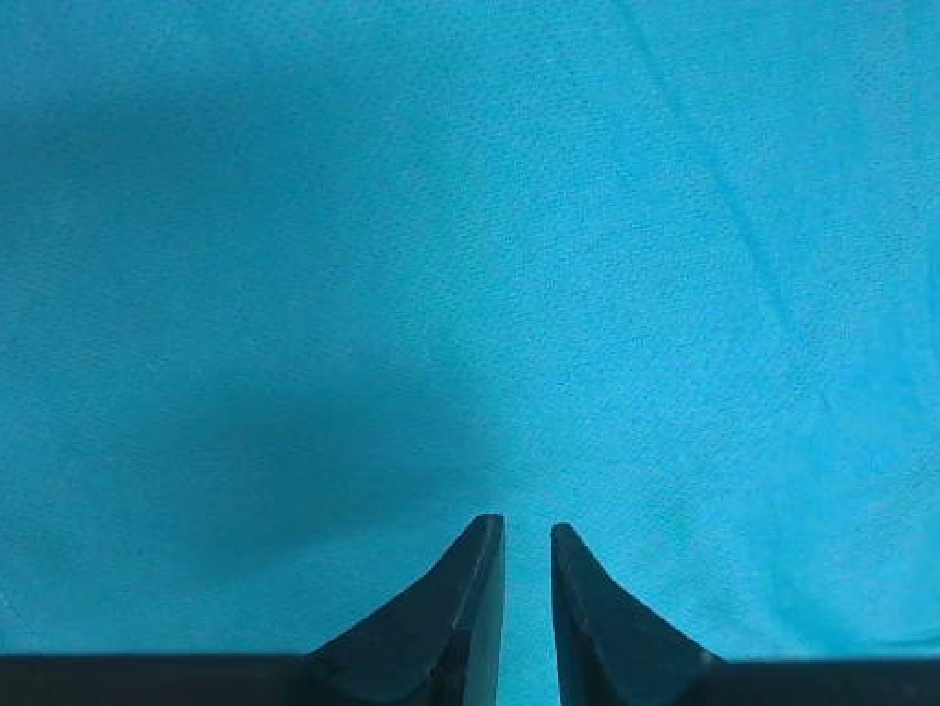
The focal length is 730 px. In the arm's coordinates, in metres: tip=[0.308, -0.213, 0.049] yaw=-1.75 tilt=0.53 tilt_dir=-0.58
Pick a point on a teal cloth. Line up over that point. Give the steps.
Teal cloth: pixel (747, 290)
Where the gripper would land: (496, 475)
Offset right in the picture ≈ 0.060 m
Offset up in the picture ≈ 0.044 m
Picture right, in the arm's axes = (cos(yaw), sin(yaw)) = (cos(-1.75), sin(-1.75)) = (-0.178, -0.984)
Picture up, in the arm's axes = (-sin(yaw), cos(yaw)) = (0.984, -0.178)
Move = offset right × picture right + offset up × picture up = 0.060 × (-0.178, -0.984) + 0.044 × (0.984, -0.178) = (0.033, -0.067) m
New position = tip + move = (0.308, -0.213) + (0.033, -0.067) = (0.341, -0.280) m
Distance to move = √(0.033² + (-0.067)²) = 0.075 m
Already lined up (within 0.02 m)? 0.075 ≥ 0.02, so no
